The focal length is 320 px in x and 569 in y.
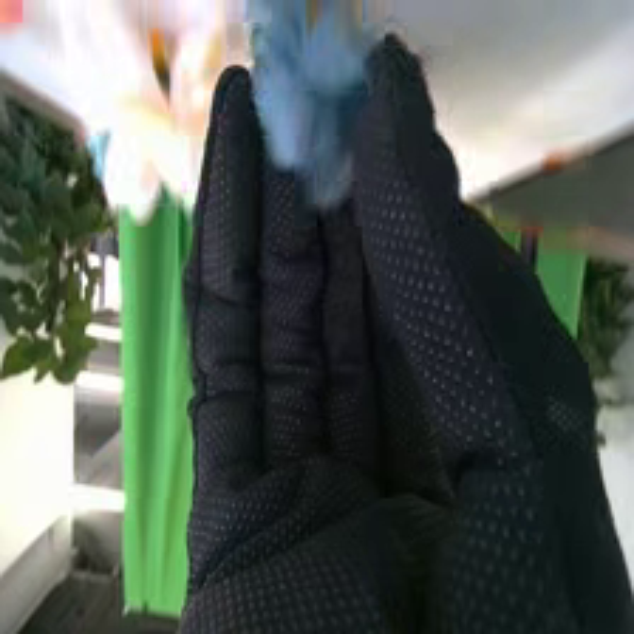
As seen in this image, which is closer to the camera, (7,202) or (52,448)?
(7,202)

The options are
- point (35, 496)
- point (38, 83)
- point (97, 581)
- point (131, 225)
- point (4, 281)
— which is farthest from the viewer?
point (97, 581)

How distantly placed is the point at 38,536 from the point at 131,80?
3.798 m

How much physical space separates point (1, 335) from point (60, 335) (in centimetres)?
33.5

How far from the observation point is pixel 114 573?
3320 mm

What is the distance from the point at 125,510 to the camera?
1.411 m

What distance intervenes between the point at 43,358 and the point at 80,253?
0.539m

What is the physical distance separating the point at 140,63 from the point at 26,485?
351.9 cm

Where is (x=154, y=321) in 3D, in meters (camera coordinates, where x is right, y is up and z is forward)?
(-0.687, -0.015, 1.319)

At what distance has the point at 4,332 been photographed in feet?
7.474

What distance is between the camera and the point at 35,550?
2785 mm

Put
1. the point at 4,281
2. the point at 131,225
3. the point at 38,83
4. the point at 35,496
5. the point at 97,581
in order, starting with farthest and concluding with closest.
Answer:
1. the point at 97,581
2. the point at 35,496
3. the point at 4,281
4. the point at 131,225
5. the point at 38,83

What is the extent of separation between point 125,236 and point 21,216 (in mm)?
1688

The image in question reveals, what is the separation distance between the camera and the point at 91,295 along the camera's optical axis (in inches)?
106.26

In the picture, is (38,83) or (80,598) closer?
(38,83)

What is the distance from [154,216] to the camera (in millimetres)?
1277

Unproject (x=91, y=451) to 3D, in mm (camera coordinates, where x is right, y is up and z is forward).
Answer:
(-2390, -805, 3321)

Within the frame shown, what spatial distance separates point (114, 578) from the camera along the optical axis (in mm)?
3244

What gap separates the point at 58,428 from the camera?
9.454ft

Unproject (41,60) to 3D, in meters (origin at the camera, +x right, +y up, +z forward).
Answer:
(-0.143, 0.073, 0.162)

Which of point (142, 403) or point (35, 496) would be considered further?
point (35, 496)

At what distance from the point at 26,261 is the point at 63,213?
1.006 feet

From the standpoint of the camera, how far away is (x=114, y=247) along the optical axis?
9.290 feet
